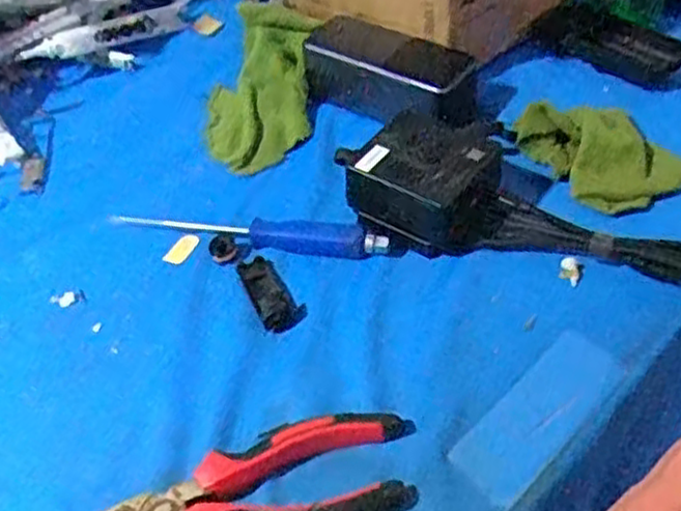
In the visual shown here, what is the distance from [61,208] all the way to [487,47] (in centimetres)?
33.7

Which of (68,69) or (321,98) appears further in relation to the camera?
(68,69)

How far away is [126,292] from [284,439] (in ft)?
0.532

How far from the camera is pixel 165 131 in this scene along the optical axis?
591 millimetres

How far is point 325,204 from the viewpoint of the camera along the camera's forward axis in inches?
19.28

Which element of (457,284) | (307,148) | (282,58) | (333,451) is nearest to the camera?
(333,451)

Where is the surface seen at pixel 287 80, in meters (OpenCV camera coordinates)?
(-0.041, -0.138, 0.606)

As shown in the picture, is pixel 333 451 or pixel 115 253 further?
pixel 115 253

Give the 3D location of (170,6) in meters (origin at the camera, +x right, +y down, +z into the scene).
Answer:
(-0.153, -0.225, 0.700)

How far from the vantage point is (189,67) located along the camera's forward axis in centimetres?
64.2

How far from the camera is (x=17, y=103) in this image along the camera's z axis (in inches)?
24.49

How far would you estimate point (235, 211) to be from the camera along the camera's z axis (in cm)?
50.7

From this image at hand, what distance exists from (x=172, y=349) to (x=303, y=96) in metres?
0.236

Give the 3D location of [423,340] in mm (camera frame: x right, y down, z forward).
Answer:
(48, 50, 442)

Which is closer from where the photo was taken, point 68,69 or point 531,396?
point 531,396

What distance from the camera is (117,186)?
55.3 cm

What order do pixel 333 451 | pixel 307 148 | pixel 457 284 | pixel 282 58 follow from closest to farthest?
pixel 333 451 → pixel 457 284 → pixel 307 148 → pixel 282 58

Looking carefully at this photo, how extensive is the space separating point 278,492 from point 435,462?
0.080 meters

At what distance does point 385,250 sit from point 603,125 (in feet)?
0.584

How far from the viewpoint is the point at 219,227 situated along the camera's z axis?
1.646 feet

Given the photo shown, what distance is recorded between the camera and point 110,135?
1.960 feet

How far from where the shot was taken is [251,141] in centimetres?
56.2

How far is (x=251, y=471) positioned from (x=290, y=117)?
291mm
